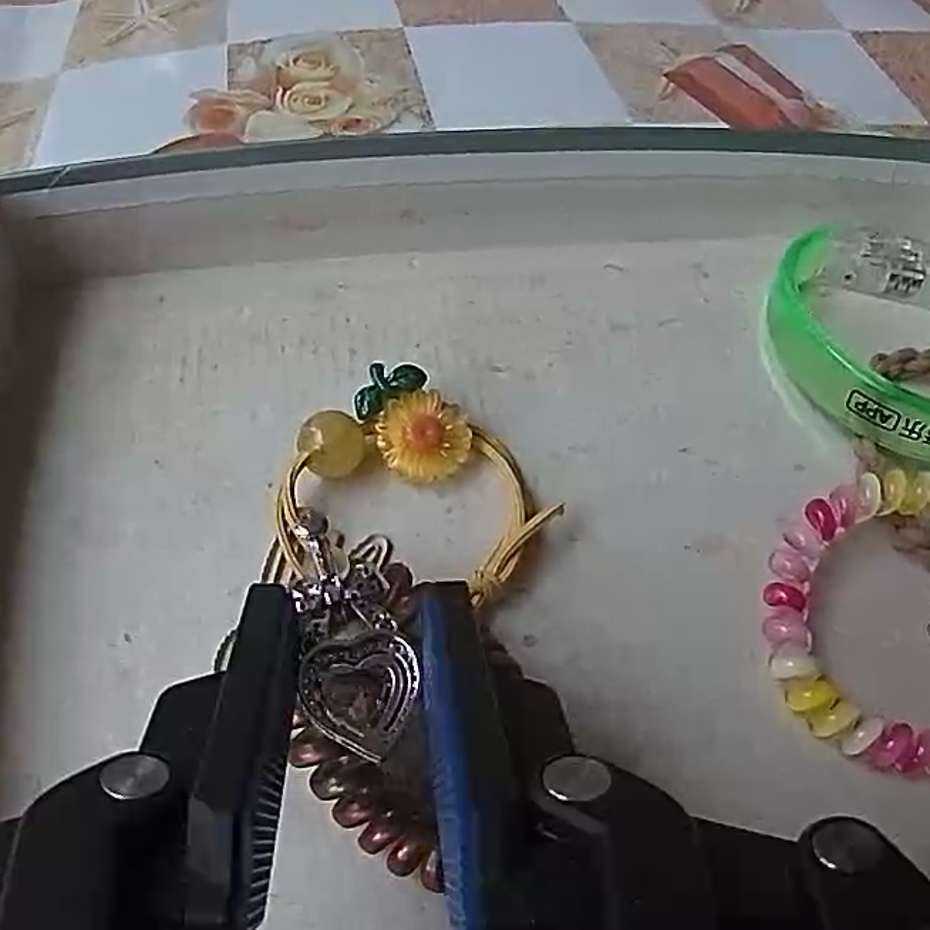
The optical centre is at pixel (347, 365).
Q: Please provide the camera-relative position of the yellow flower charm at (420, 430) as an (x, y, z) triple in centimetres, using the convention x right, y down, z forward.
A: (1.2, 0.9, 17.5)
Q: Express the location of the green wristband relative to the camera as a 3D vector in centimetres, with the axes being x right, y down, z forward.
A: (13.7, -3.3, 20.8)
